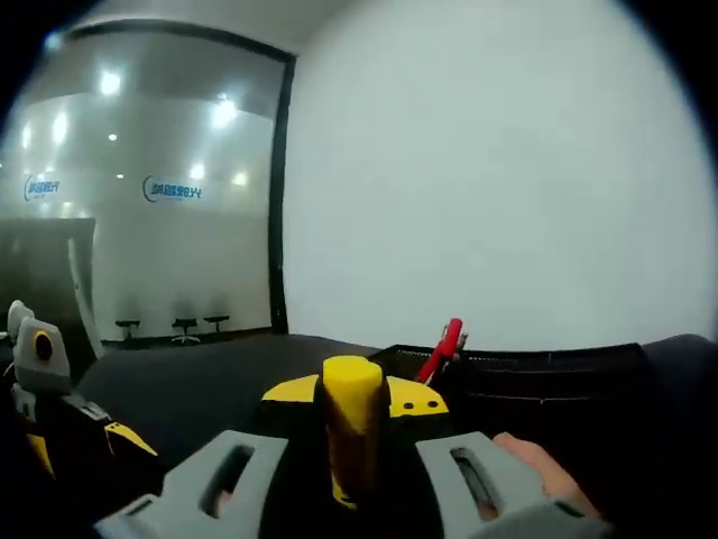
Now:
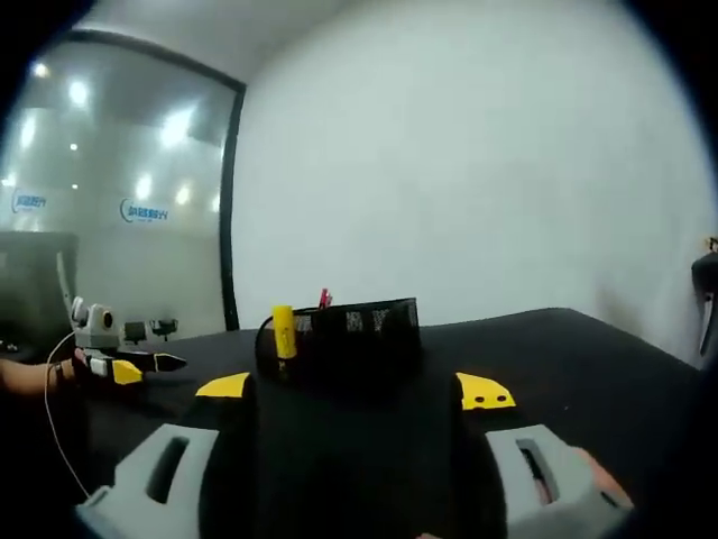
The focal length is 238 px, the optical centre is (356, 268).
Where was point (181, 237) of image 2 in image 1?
[219, 219]
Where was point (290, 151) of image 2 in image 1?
[355, 111]
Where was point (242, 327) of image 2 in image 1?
[293, 331]
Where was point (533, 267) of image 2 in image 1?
out of view
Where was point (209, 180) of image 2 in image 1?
[256, 154]
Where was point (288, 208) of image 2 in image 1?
[356, 179]
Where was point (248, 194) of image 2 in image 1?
[304, 168]
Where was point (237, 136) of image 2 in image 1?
[288, 108]
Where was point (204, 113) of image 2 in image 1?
[249, 87]
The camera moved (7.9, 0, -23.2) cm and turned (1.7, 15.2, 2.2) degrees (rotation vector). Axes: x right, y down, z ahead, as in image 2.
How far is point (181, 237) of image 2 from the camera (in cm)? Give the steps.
In image 1: (219, 219)
Lens distortion: too large to triangulate
Depth by eye ≈ 84.8 cm
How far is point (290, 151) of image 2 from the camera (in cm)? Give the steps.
In image 1: (355, 111)
Lens distortion: too large to triangulate
Depth by eye ≈ 87.1 cm
